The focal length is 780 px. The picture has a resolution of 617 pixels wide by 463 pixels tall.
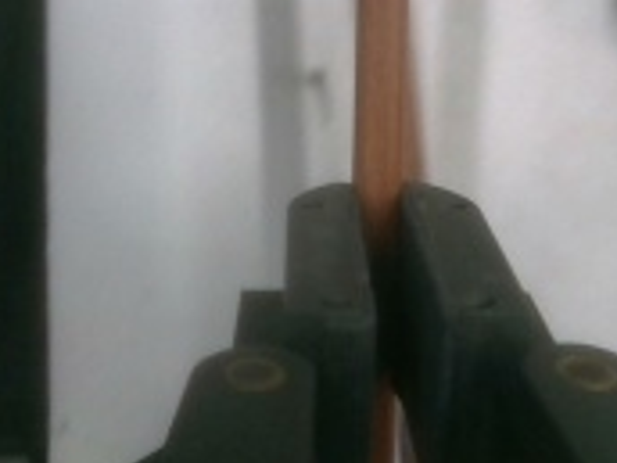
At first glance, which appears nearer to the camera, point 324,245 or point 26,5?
point 324,245

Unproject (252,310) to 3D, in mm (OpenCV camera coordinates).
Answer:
(-6, 8, 82)

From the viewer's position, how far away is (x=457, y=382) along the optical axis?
7.5 centimetres

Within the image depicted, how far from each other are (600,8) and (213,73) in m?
0.068

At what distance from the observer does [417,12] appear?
0.433 feet

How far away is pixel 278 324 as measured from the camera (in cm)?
7.8

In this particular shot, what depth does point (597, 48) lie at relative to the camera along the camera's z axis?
134 millimetres

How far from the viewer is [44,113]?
0.133m

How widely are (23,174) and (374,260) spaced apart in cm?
13.2

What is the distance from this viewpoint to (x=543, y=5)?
0.133 metres

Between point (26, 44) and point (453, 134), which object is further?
point (26, 44)

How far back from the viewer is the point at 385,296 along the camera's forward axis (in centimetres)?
9.6

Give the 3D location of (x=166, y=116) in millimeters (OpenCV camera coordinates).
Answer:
(-24, -19, 131)

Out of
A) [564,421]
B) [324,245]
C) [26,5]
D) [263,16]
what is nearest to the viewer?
[564,421]

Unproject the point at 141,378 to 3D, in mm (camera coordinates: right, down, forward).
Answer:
(-28, 25, 133)

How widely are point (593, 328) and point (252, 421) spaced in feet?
0.296

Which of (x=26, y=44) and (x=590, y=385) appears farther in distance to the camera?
(x=26, y=44)

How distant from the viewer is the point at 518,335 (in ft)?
0.243

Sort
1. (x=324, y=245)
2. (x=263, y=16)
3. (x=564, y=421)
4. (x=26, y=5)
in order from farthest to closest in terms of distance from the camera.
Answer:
(x=26, y=5)
(x=263, y=16)
(x=324, y=245)
(x=564, y=421)

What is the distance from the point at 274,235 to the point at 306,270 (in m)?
0.051

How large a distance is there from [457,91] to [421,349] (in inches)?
2.51

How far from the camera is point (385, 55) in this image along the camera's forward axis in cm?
9.4
